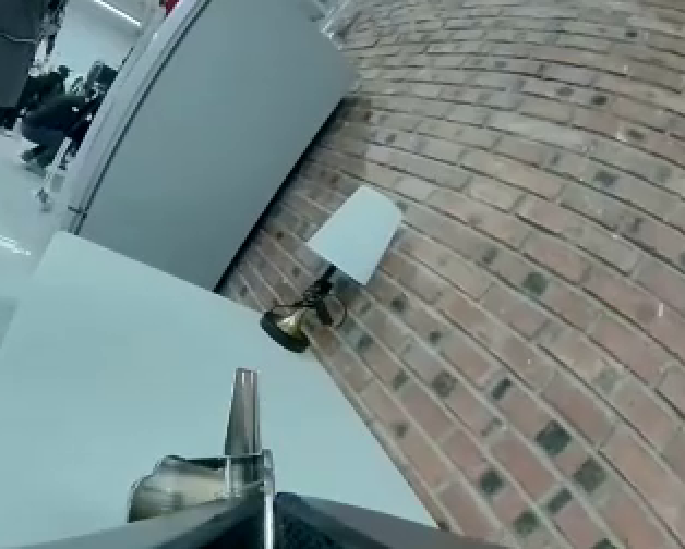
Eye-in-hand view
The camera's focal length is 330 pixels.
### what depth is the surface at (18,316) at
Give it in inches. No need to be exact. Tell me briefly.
The z-distance from the camera to the surface at (18,316) is 10 in.

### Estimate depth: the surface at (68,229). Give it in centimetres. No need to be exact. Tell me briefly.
Looking through the camera, the surface at (68,229) is about 73 cm away.

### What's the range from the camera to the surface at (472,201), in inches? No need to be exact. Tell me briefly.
Seen from the camera, the surface at (472,201) lies at a depth of 28 in.

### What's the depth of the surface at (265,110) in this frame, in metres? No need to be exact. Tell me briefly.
From where the picture was taken, the surface at (265,110) is about 0.93 m away.

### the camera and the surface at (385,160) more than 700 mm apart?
Yep.

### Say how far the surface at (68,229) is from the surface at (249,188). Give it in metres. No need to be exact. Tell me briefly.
Straight-line distance, the surface at (68,229) to the surface at (249,188): 0.56 m.

